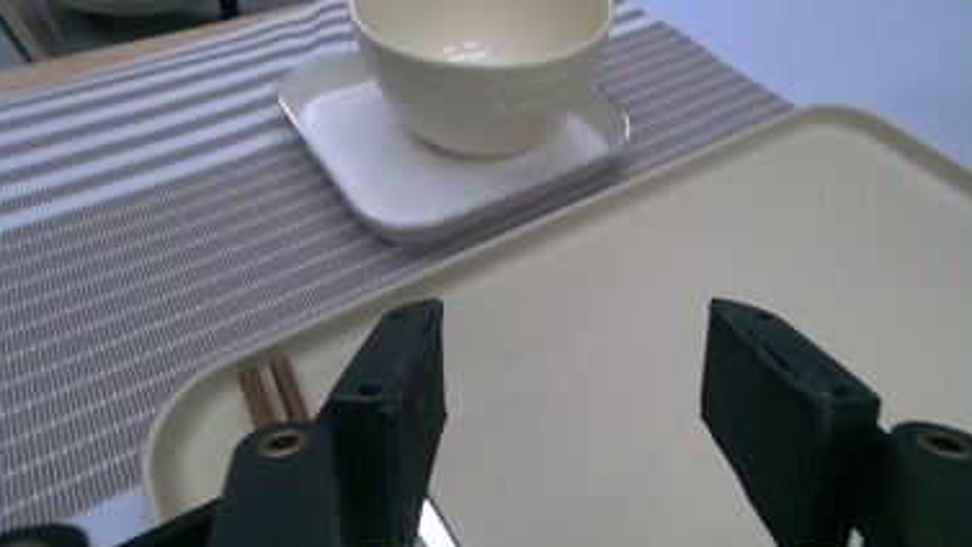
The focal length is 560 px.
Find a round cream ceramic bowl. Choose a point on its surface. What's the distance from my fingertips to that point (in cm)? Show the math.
Where the fingertips would meet: at (567, 341), depth ≈ 11.2 cm
Round cream ceramic bowl: at (506, 70), depth ≈ 22.0 cm
Ahead = object depth − fingertip depth = 22.0 − 11.2 = 10.8 cm
Right of the fingertips ≈ -1.4 cm
Down from the fingertips ≈ -10.0 cm
Distance = √(ahead² + right² + down²) = √(10.8² + (-1.4)² + (-10.0)²) = 14.8 cm
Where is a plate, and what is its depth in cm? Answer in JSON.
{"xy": [421, 192], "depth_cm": 26.8}
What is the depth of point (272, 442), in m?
0.070
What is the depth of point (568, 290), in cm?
23.4
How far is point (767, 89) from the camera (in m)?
0.345
